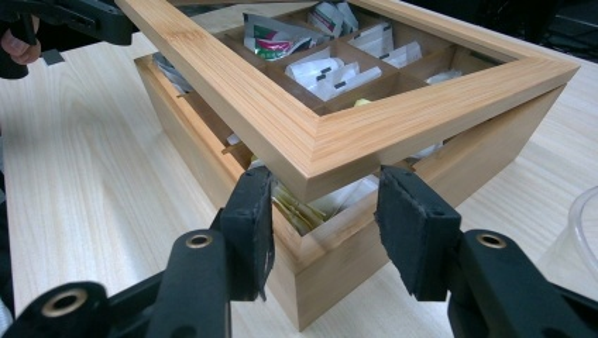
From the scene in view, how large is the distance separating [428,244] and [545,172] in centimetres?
25.4

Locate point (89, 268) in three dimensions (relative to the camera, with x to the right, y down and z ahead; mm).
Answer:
(-139, 67, 202)

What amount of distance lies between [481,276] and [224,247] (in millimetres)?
50

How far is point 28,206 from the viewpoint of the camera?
240 mm

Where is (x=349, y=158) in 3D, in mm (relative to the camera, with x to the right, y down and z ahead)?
(14, -3, 83)

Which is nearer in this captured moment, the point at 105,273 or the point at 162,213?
the point at 105,273

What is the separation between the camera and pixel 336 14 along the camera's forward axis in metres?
0.274

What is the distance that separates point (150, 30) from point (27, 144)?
213 mm

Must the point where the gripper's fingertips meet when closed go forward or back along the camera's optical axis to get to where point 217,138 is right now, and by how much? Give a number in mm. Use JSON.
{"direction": "forward", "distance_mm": 62}

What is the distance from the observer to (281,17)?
0.964ft

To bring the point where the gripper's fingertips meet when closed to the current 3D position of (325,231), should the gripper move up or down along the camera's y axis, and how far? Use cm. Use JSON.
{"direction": "down", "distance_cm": 2.0}

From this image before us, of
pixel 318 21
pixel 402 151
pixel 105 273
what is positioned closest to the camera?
pixel 402 151

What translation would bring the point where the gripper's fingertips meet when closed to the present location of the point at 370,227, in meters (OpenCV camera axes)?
(0.023, 0.020, 0.025)

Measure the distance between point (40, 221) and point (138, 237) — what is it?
0.082 m

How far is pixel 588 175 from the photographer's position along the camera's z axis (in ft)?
0.814

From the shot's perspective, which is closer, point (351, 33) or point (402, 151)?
point (402, 151)

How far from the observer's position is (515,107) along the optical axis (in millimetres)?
190

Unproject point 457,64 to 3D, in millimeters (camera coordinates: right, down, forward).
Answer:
(131, -86, 251)

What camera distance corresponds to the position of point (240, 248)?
0.229ft

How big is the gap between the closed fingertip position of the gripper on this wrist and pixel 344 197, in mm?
57

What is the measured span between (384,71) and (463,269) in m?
0.193

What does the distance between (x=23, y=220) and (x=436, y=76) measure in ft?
1.115

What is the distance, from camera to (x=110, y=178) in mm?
258

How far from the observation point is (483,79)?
0.555 ft

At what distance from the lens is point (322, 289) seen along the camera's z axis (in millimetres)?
149

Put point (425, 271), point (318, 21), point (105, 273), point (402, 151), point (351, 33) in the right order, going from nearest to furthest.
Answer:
point (425, 271) < point (402, 151) < point (105, 273) < point (351, 33) < point (318, 21)
